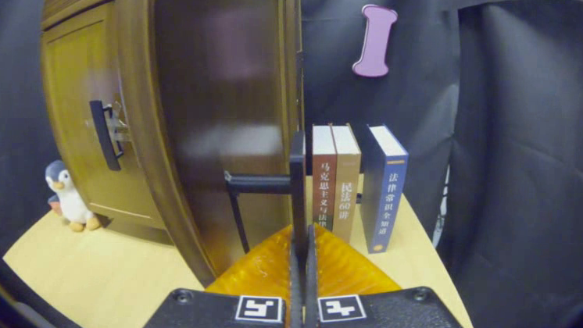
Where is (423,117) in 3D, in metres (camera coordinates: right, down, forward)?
(0.535, -0.198, 0.884)

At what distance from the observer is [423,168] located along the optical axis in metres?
0.967

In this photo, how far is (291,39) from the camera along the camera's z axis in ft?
0.947

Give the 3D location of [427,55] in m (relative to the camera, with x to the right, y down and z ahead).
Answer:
(0.527, -0.461, 0.767)

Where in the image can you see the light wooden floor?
(96, 272)

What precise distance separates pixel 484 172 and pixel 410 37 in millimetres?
621

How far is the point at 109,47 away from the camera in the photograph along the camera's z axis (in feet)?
0.947

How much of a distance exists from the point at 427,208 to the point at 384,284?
1176 mm

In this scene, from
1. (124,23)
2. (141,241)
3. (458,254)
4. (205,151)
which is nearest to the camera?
(124,23)

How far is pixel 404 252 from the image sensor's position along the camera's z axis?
483 mm

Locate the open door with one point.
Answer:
(213, 76)

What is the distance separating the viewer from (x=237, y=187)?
0.496ft

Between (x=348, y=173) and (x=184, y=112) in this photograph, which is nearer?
(x=184, y=112)

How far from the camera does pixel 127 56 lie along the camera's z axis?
6.9 cm

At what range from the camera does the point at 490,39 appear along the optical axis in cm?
46.2

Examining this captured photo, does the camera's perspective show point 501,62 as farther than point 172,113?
Yes

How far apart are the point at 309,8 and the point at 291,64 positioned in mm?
594

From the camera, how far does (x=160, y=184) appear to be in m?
0.098

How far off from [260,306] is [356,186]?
380mm

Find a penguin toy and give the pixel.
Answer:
(69, 198)
